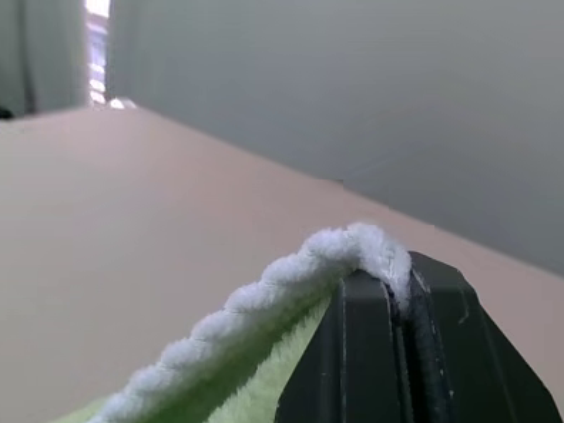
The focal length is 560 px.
<question>Looking at this photo, what's the depth of point [429, 284]? I need it in m. Round it. Leave out the unit.</question>
<answer>0.08</answer>
<question>Looking at this photo, what's the depth of point [262, 322]? I need it in m. Round it. Leave out the unit.</question>
<answer>0.09</answer>
<question>Looking at this photo, what's the depth of point [279, 292]? I need it in m. Round it. Leave out the unit.</question>
<answer>0.09</answer>
<question>Looking at this photo, what's the depth of point [171, 371]? I need it in m. Round it. Leave out the unit.</question>
<answer>0.09</answer>
<question>Looking at this photo, what's the depth of point [362, 359]? I need it in m. Round it. Leave out the unit.</question>
<answer>0.06</answer>
<question>Looking at this photo, what's the depth of point [341, 257]? I need it in m. Round it. Leave out the unit.</question>
<answer>0.09</answer>
<question>how far away is point [171, 371] from point [341, 257]
I need it in m. Round it. Leave out the unit.</question>
<answer>0.03</answer>
<question>Next, the distance between point [512, 375] and point [262, 322]. I need it in m. Round it. Leave out the unit.</question>
<answer>0.04</answer>
